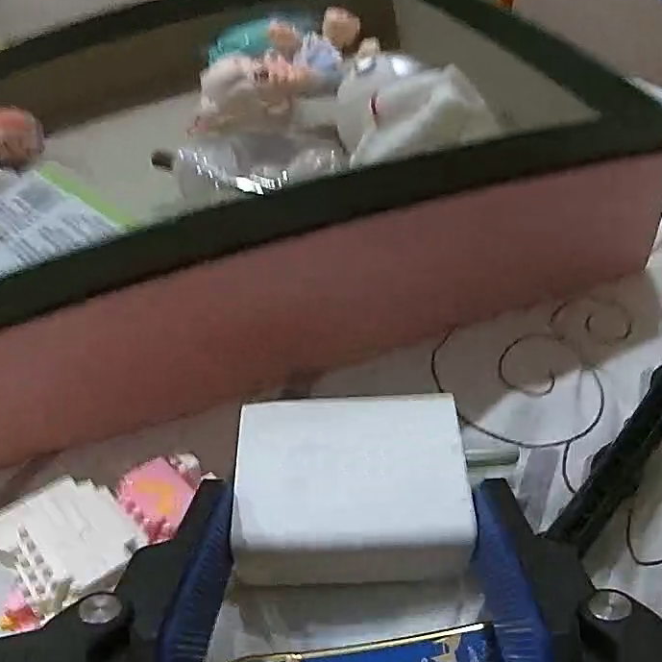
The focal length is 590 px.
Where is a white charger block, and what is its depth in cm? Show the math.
Pixel: (349, 491)
Endpoints: (234, 495), (469, 486)
Span in the image = sqrt((469 - 234)^2 + (495 - 486)^2) = 235 px
Actual span ≈ 4.6 cm
Depth = focal length * actual span / span in the image = 590 * 4.6 / 235 = 11.5 cm
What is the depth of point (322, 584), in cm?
12.3
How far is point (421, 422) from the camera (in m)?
0.124
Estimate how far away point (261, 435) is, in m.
0.123
